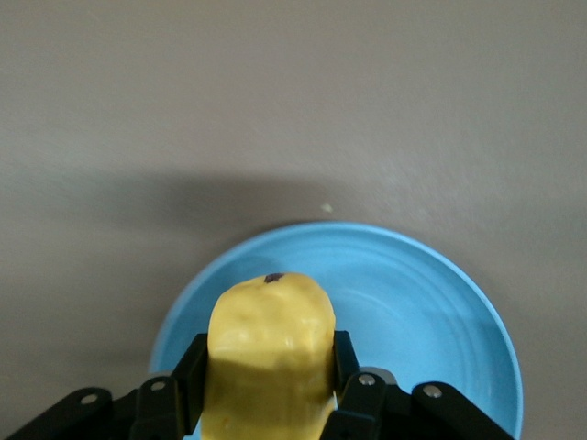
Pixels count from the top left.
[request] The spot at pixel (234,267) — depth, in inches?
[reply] 7.4
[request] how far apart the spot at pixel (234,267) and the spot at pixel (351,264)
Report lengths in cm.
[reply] 6.4
